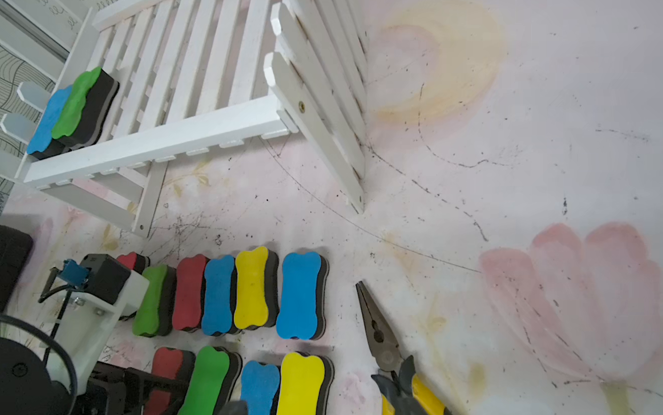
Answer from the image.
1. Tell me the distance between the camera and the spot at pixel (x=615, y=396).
Around 8.1 inches.
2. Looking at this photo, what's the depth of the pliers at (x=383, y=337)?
Depth: 10.2 inches.
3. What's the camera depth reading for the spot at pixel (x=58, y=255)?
Around 19.0 inches.
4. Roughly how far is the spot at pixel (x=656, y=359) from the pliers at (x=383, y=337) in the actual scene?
My estimate is 6.4 inches.
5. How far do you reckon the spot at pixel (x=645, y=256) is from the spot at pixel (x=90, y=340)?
Roughly 15.3 inches in a straight line.
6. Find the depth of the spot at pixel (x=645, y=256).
9.0 inches, roughly.
